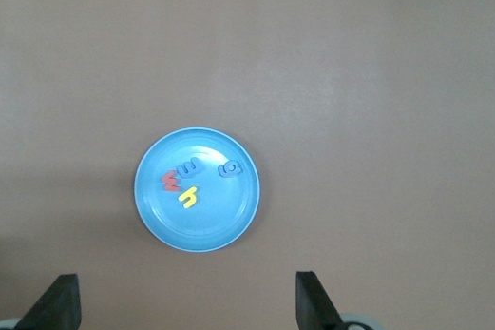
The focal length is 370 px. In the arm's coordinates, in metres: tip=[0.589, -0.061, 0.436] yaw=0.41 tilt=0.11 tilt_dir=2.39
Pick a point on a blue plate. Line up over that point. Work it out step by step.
Blue plate: at (197, 180)
Where the gripper would land: (216, 178)
Offset right in the picture ≈ -0.032 m
Offset up in the picture ≈ -0.003 m
Picture right, in the arm's axes = (cos(yaw), sin(yaw)) = (cos(0.41), sin(0.41)) = (0.917, 0.399)
Picture up, in the arm's axes = (-sin(yaw), cos(yaw)) = (-0.399, 0.917)
Move = offset right * picture right + offset up * picture up = -0.032 * (0.917, 0.399) + (-0.003) * (-0.399, 0.917) = (-0.028, -0.016) m
New position = tip + move = (0.589, -0.061) + (-0.028, -0.016) = (0.561, -0.077) m
Distance to move = sqrt((-0.028)^2 + (-0.016)^2) = 0.032 m
Lined up before the move (within 0.02 m)? 0.032 >= 0.02, so no
